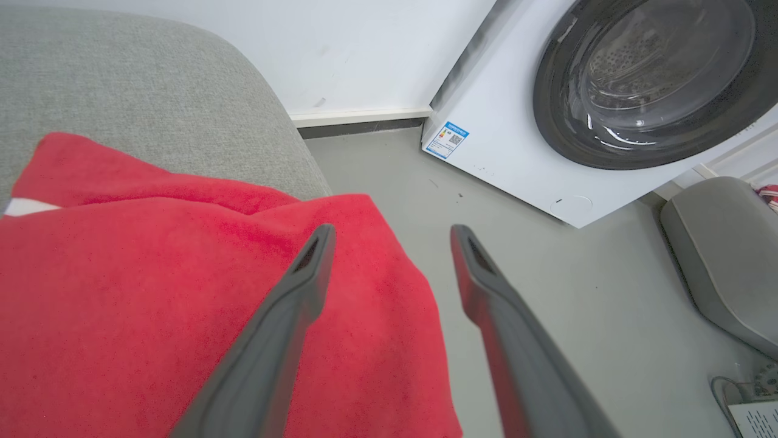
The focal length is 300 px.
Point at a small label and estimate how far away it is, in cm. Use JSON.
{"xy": [452, 134], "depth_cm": 79.8}
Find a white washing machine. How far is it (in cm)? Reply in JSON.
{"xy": [600, 93], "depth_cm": 60.1}
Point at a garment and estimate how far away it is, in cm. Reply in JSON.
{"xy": [149, 259], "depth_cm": 12.0}
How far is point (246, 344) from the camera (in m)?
0.064
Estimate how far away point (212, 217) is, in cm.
13.6
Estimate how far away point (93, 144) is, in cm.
14.3
